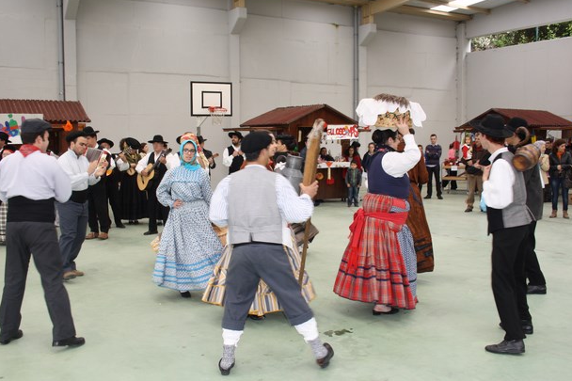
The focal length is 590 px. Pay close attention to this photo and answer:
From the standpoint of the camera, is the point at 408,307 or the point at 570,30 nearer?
the point at 408,307

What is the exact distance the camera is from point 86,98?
13736mm

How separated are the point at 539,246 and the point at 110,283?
5.31 metres

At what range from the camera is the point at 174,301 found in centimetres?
502

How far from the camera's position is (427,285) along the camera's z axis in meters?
5.55

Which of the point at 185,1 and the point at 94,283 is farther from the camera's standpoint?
the point at 185,1

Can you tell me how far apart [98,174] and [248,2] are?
39.3ft

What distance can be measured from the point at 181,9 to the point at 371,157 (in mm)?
11511

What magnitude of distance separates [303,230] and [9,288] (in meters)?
2.57

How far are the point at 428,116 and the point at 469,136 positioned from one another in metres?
2.90

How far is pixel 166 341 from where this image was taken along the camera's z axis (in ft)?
13.1

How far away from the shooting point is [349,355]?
368cm

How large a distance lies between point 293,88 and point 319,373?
45.3 ft

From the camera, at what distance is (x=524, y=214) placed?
361 cm

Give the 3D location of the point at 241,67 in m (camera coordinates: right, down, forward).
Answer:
(-1.20, -3.30, 15.72)

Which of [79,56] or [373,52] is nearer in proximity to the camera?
[79,56]

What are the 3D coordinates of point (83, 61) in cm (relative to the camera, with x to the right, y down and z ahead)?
(-471, -299, 1361)

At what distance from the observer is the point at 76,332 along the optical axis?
13.6 ft

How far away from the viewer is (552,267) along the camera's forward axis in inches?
248

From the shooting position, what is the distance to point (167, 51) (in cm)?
1464

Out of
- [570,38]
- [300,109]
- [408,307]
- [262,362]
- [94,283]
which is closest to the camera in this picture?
[262,362]

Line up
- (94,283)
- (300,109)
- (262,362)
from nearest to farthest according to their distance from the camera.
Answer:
(262,362), (94,283), (300,109)

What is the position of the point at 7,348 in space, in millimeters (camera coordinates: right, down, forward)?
(-1824, 1037, 3838)
